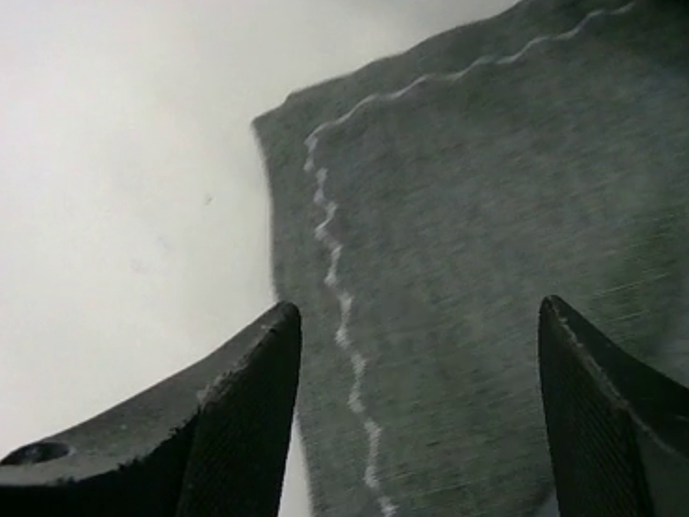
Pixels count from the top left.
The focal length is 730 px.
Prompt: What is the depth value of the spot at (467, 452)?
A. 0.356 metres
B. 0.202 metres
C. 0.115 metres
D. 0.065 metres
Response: B

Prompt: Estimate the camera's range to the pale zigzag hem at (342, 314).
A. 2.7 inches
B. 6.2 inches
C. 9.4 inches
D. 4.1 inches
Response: C

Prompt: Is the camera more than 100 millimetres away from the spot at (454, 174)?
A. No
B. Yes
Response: B

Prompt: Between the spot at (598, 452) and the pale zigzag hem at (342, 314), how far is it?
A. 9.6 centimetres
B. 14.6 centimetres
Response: B

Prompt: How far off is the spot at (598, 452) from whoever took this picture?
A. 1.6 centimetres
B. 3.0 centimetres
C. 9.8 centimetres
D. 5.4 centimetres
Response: C

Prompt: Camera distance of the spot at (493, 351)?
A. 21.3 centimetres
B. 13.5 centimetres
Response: A

